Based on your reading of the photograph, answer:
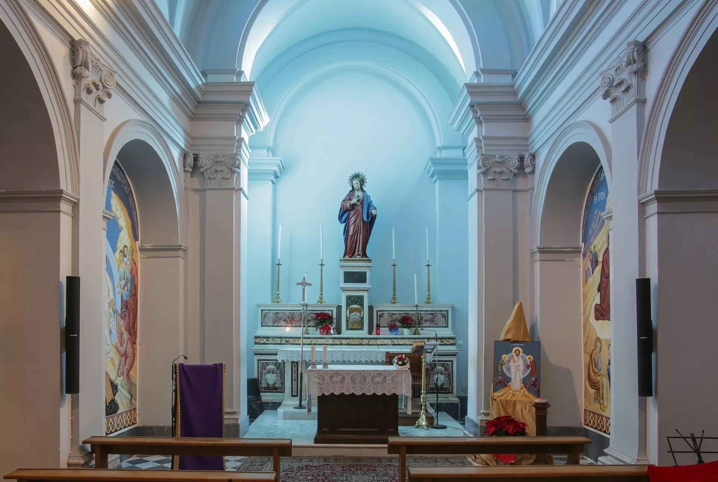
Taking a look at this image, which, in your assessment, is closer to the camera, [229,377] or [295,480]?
[295,480]

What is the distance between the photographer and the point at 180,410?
644 centimetres

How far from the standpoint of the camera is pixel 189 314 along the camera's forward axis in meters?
9.37

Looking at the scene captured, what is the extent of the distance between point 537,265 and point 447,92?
17.8 ft

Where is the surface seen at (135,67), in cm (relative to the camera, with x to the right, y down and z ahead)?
(-246, -192, 735)

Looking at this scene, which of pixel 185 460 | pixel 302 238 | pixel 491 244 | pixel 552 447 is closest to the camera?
pixel 552 447

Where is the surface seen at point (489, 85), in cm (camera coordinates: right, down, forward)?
(186, -222, 955)

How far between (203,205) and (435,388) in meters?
5.15

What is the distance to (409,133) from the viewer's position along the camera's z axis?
544 inches

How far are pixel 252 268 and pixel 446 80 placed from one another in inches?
210

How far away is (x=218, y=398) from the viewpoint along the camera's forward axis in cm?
656

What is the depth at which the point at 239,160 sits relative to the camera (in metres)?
9.65

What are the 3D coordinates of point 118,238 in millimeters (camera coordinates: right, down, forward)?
(-2897, -25, 8047)

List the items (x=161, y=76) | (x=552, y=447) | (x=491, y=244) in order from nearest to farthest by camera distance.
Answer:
(x=552, y=447)
(x=161, y=76)
(x=491, y=244)

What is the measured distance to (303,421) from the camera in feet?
33.2

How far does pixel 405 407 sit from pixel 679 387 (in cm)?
566

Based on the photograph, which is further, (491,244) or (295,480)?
(491,244)

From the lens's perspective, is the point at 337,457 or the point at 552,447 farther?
the point at 337,457

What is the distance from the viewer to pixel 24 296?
5523 millimetres

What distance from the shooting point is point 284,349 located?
10.9 meters

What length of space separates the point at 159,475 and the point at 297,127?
1043cm

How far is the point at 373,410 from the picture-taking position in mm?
8609

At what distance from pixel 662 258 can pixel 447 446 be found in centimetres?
237
